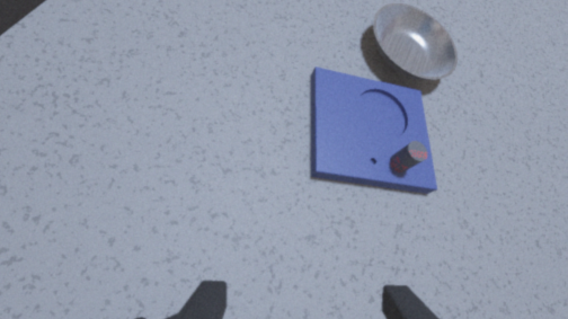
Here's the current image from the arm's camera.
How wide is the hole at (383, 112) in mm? 47 mm
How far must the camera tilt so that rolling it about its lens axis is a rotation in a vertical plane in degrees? 61 degrees
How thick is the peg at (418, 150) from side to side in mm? 16 mm
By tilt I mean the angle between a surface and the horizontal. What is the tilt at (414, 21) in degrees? 49 degrees
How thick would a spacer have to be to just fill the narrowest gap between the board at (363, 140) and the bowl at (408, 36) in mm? 10 mm
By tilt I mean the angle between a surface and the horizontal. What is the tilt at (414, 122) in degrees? 1 degree
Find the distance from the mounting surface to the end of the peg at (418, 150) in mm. 23 mm
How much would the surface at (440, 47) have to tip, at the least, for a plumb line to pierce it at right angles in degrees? 49 degrees
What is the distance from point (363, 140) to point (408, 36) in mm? 151 mm
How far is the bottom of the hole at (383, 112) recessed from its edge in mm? 4 mm
